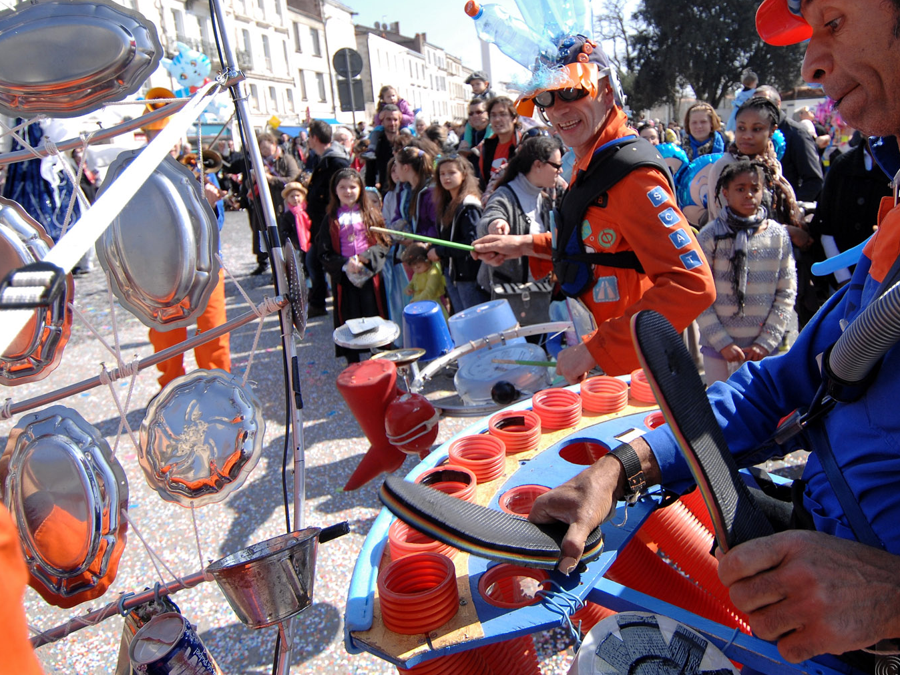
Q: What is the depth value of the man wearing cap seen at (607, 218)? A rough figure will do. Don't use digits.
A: one hundred eighty-nine centimetres
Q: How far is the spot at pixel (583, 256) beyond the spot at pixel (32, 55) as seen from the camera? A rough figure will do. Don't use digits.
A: eighty-five centimetres
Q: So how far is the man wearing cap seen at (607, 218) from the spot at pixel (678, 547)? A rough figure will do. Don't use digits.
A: eighty-three centimetres
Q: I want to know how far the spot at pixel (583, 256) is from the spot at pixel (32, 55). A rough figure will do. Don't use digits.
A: one hundred thirty-four centimetres
